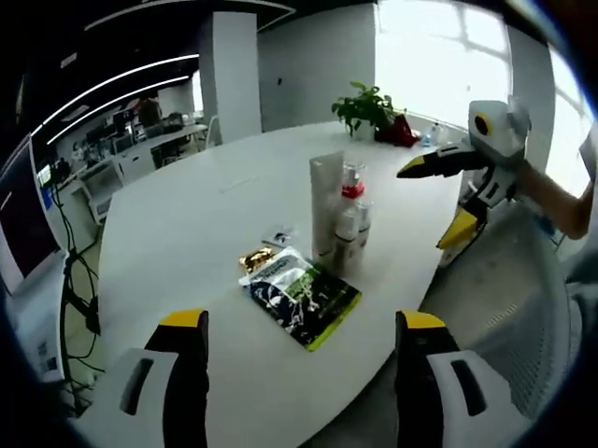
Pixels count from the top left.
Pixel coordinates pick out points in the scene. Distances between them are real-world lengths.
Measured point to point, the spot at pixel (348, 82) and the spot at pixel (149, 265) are 113.3 inches apart.
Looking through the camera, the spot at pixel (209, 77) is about 79.5 inches away.
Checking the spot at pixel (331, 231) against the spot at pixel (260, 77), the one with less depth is the spot at pixel (331, 231).
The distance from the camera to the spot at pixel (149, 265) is 12.7 inches.
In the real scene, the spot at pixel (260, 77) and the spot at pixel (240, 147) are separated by 123.2 inches, point to point.
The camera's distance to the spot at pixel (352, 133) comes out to 40.6 inches.
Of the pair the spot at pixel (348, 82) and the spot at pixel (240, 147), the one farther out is the spot at pixel (348, 82).
